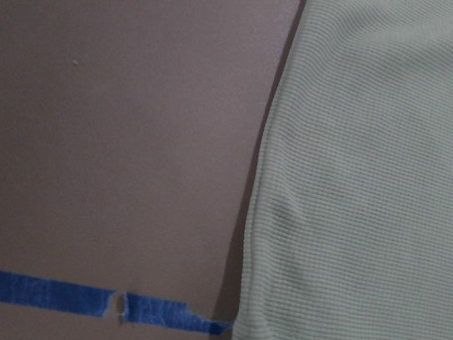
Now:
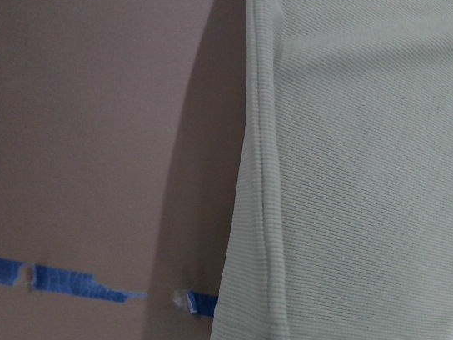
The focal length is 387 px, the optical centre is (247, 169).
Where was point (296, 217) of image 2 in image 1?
[402, 234]
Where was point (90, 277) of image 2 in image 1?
[184, 306]
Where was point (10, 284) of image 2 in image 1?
[100, 316]
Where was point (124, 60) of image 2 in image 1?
[213, 61]
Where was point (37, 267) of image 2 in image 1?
[129, 296]
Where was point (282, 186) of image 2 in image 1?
[386, 198]
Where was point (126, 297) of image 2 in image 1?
[222, 328]
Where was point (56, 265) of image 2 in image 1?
[147, 293]
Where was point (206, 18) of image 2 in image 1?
[297, 11]
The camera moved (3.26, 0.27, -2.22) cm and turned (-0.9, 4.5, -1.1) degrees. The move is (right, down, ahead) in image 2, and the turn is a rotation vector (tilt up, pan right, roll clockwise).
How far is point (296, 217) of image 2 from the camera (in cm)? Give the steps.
Same point in image 1: (402, 234)
Lens distortion: small
With the camera's turn undone = (402, 234) rotated by (0.9, -4.5, 1.1) degrees = (366, 229)
Disparity in x = 366 - 296 = 70 px
Pixels from centre = 366 - 247 = 119 px
Depth = (focal length · move right - pixels from centre · move ahead) / disparity = (387 · 3.26 - 119 · (-2.22)) / 70 = (1261.62 - (-264.18)) / 70 = 1525.8 / 70 = 21.8 cm
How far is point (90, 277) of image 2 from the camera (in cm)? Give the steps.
Same point in image 1: (184, 306)
Lens distortion: small
With the camera's turn undone = (184, 306) rotated by (0.9, -4.5, 1.1) degrees = (150, 300)
Disparity in x = 150 - 90 = 60 px
Pixels from centre = 150 - 247 = -97 px
Depth = (focal length · move right - pixels from centre · move ahead) / disparity = (387 · 3.26 - (-97) · (-2.22)) / 60 = (1261.62 - 215.34) / 60 = 1046.28 / 60 = 17.4 cm
